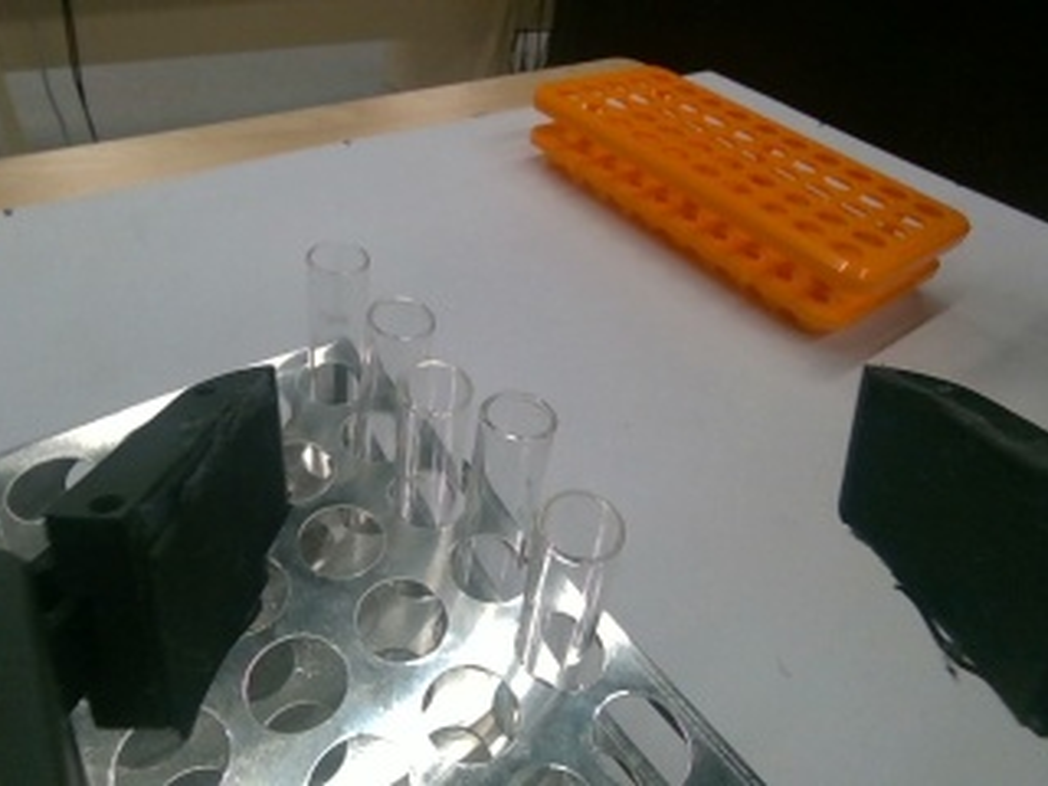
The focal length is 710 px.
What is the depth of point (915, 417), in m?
0.086
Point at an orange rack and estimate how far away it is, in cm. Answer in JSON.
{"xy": [794, 221], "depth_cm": 36.1}
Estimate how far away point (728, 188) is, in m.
0.383
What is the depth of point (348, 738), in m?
0.127
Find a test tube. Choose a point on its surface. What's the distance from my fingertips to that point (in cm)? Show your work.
Where the fingertips would meet: at (555, 433), depth ≈ 11.2 cm
Test tube: at (338, 260), depth ≈ 17.3 cm
Forward = object depth − fingertip depth = 17.3 − 11.2 = 6.1 cm
Right of the fingertips ≈ -4.7 cm
Down from the fingertips ≈ -3.9 cm
Straight-line distance = √(forward² + right² + down²) = √(6.1² + (-4.7)² + (-3.9)²) = 8.6 cm
